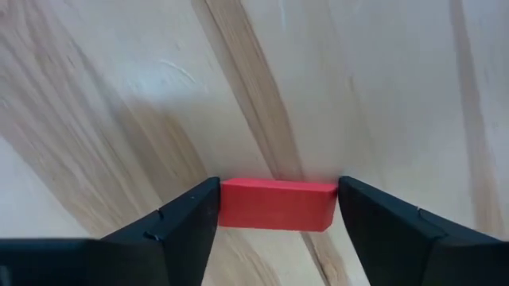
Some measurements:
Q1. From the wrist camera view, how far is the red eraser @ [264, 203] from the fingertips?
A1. about 15 mm

